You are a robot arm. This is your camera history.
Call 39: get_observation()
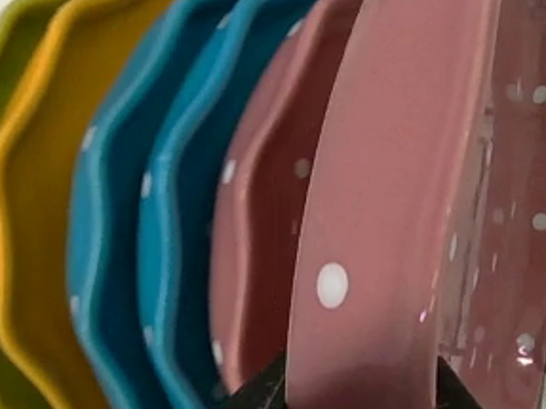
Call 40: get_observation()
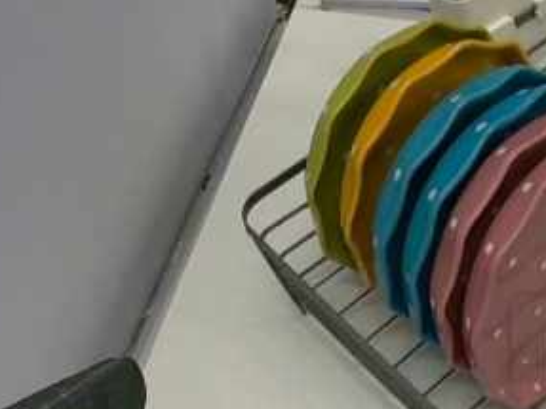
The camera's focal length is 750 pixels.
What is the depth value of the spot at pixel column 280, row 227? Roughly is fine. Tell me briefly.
Depth: 630 millimeters.

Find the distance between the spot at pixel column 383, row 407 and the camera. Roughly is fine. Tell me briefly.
513 millimeters.

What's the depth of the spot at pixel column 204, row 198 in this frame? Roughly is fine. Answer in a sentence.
The spot at pixel column 204, row 198 sits about 673 millimeters away.

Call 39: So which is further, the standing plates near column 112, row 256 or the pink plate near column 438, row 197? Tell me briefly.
The farther one is the standing plates.

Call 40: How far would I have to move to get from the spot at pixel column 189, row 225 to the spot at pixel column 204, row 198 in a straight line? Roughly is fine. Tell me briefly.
It comes to 29 millimeters.

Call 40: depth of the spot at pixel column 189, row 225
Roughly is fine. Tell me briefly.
Maybe 660 millimeters.

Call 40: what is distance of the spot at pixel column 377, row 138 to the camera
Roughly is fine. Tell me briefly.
The depth is 443 millimeters.

